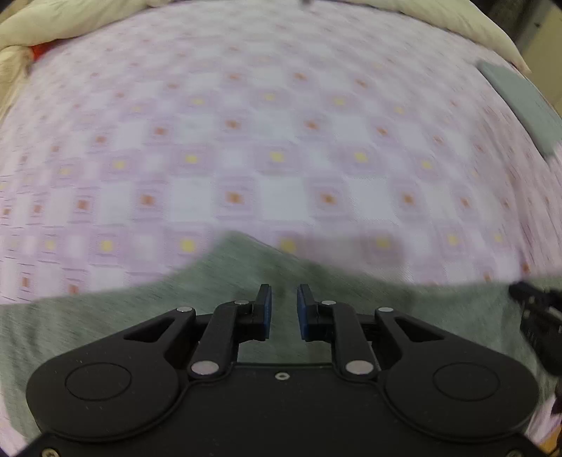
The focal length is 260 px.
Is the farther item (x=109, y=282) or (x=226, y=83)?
(x=226, y=83)

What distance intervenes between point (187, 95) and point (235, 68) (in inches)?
2.69

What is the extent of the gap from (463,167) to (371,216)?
156 mm

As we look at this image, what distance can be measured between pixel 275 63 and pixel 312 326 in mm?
301

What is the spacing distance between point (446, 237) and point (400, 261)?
6.2 cm

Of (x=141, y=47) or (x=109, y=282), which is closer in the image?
(x=109, y=282)

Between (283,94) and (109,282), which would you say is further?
(283,94)

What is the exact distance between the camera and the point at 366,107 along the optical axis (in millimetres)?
263

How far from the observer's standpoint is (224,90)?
249 mm

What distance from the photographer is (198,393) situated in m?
0.052

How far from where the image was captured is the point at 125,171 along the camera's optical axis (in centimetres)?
20.7

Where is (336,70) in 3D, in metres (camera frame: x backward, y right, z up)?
(-0.282, 0.065, 0.208)

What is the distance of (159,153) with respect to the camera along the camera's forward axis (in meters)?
0.217

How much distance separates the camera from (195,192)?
209mm

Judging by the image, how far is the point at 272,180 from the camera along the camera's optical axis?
0.219 m

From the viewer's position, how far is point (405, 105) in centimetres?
27.5

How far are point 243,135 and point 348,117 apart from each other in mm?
113

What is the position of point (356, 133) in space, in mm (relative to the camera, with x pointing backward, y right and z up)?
(-248, 73, 104)

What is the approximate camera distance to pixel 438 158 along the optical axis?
0.252 meters

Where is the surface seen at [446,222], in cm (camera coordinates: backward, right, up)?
(-22.5, 15.9, 1.3)

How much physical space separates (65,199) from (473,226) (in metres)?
0.416
